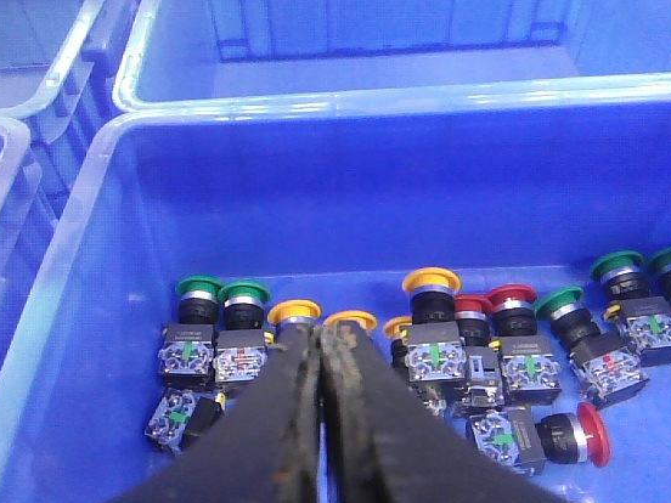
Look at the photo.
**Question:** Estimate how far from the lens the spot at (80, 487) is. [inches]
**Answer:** about 11.4 in

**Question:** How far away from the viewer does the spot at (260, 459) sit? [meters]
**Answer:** about 0.065 m

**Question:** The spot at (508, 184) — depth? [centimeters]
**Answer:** about 40.4 cm

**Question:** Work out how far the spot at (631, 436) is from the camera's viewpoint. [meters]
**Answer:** about 0.392 m

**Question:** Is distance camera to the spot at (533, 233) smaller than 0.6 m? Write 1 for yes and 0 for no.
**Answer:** 1

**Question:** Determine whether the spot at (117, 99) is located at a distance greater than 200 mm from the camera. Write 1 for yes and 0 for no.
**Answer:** 1

